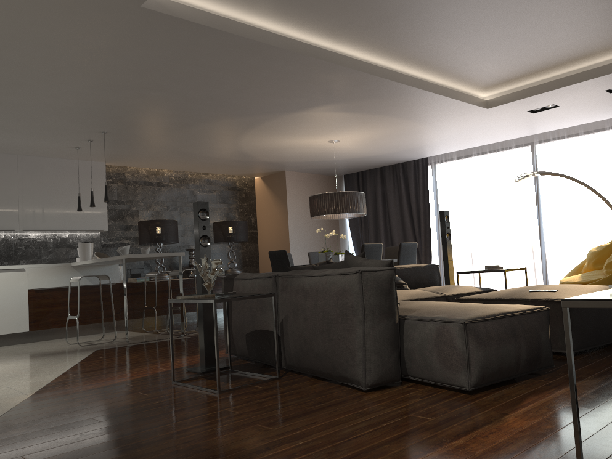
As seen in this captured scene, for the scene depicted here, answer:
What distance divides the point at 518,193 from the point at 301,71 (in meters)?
5.09

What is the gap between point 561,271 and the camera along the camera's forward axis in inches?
316

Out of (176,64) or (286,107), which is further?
(286,107)

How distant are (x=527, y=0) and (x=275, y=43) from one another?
6.64 feet

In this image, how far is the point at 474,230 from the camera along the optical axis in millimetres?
9115

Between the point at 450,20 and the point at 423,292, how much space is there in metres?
2.35

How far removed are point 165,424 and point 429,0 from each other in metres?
3.42

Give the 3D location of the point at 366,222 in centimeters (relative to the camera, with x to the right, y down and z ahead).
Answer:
(119, -13, 1057)

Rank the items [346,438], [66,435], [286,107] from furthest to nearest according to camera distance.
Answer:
1. [286,107]
2. [66,435]
3. [346,438]

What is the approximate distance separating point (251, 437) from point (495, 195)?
292 inches

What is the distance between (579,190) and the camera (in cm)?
784

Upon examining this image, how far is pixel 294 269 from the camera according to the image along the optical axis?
4865 mm

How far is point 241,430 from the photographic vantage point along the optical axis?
2.50 m

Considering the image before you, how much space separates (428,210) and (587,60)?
14.9 ft

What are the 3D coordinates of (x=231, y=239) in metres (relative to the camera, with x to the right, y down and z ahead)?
(-1.26, 0.18, 9.49)

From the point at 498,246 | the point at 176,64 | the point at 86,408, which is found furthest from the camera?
the point at 498,246

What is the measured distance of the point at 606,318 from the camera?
141 inches

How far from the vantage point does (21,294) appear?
24.1ft

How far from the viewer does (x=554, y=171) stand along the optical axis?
812cm

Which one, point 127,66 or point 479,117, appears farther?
point 479,117

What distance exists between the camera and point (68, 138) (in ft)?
23.2

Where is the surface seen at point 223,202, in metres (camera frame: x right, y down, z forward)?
(-1.49, -0.50, 10.14)
